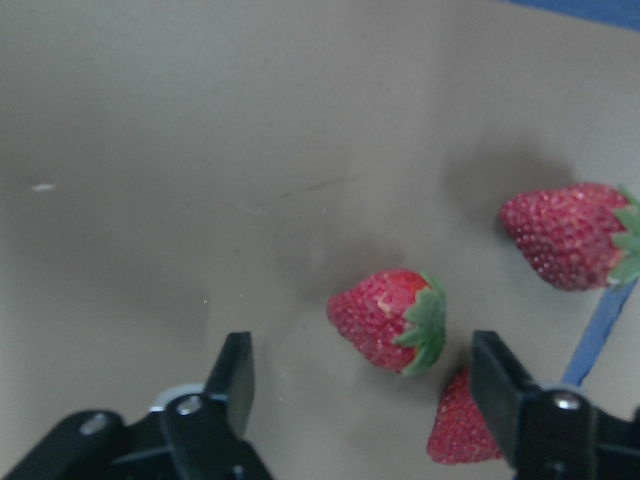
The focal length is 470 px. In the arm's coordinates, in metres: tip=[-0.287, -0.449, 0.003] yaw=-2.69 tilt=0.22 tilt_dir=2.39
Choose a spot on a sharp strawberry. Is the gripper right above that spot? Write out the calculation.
Sharp strawberry: at (461, 439)
Going straight down, the gripper lands at: (359, 343)
Offset right in the picture: about 0.030 m
Offset up in the picture: about -0.021 m
Picture right, in the arm's axes = (cos(yaw), sin(yaw)) = (cos(-2.69), sin(-2.69)) = (-0.900, -0.436)
Picture up, in the arm's axes = (-sin(yaw), cos(yaw)) = (0.436, -0.900)
Move = offset right * picture right + offset up * picture up = 0.030 * (-0.900, -0.436) + (-0.021) * (0.436, -0.900) = (-0.036, 0.006) m
Goal = tip + move = (-0.287, -0.449) + (-0.036, 0.006) = (-0.323, -0.443) m
Distance to move = sqrt((-0.036)^2 + 0.006^2) = 0.036 m
Lined up (within 0.02 m)? 0.036 >= 0.02, so no
